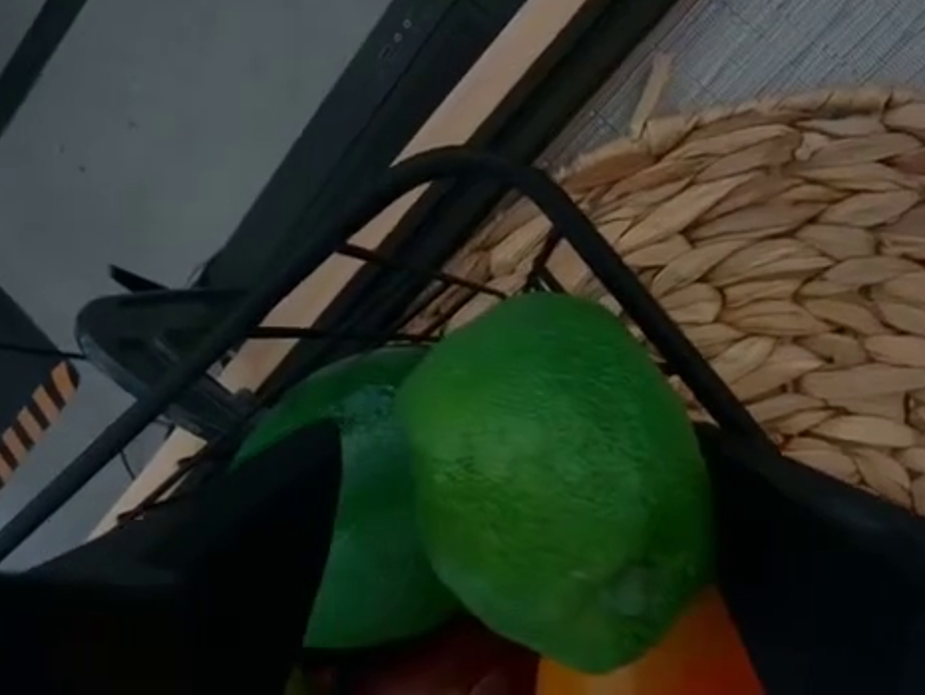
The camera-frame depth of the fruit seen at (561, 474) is three inches.
